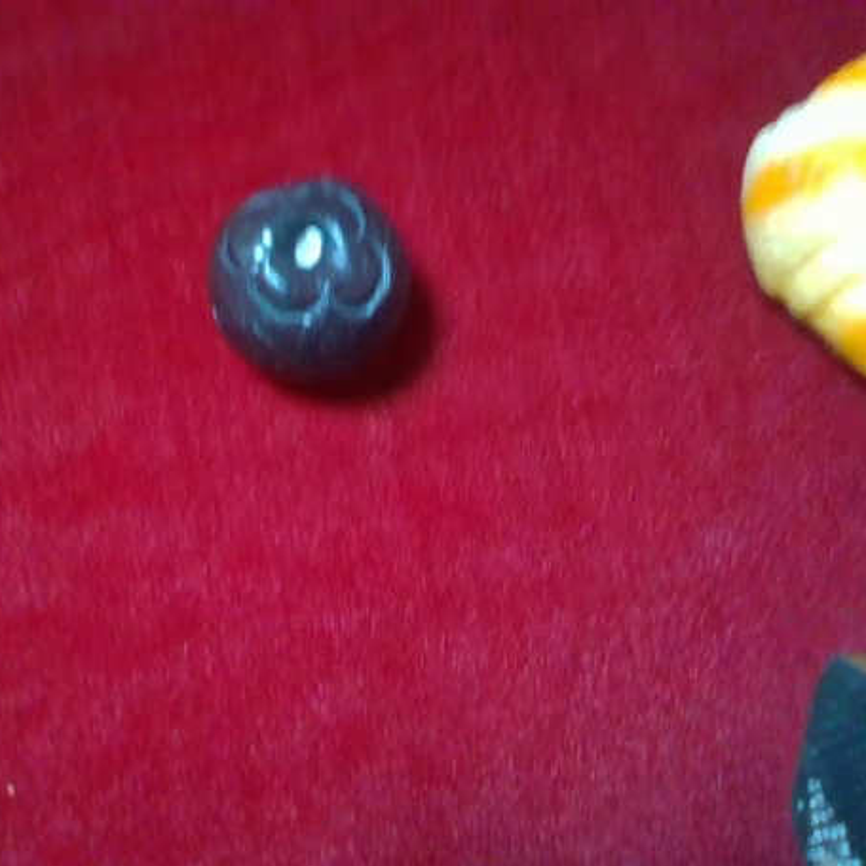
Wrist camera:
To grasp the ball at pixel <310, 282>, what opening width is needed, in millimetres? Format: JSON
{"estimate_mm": 56}

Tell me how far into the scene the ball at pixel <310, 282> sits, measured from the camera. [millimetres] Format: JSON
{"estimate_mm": 316}

